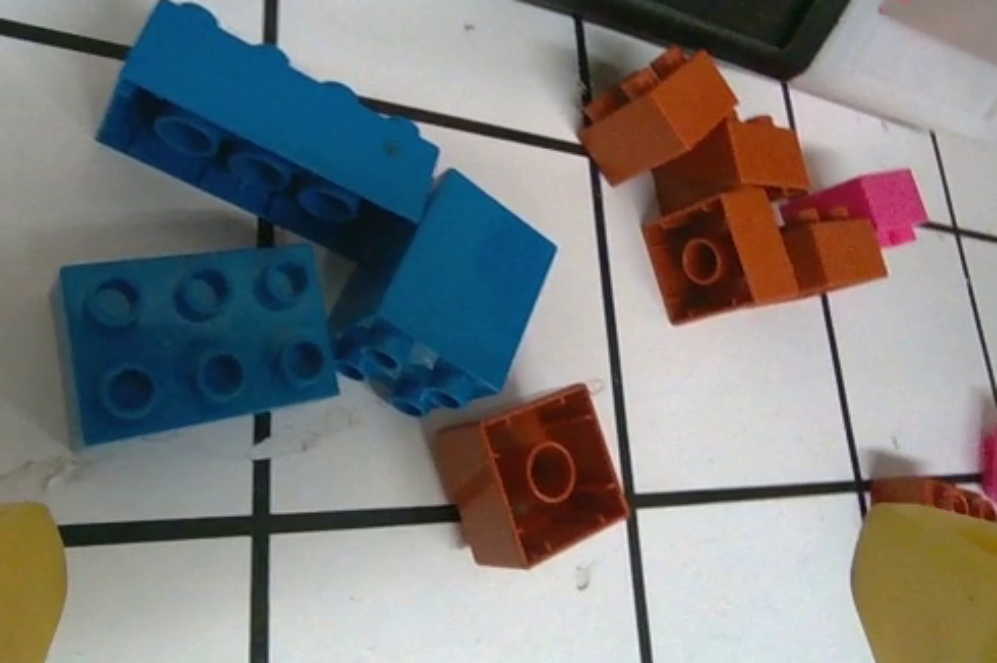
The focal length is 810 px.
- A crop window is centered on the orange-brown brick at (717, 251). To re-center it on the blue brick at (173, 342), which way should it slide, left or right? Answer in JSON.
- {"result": "left"}
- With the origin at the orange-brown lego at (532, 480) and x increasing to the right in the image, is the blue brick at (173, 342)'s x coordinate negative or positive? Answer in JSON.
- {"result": "negative"}
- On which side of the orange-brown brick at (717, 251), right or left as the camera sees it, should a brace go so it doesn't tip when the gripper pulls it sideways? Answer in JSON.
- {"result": "left"}
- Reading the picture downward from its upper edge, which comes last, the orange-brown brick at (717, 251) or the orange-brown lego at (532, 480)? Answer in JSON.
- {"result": "the orange-brown lego"}
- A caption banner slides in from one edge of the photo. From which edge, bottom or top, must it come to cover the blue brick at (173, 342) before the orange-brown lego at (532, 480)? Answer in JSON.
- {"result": "top"}
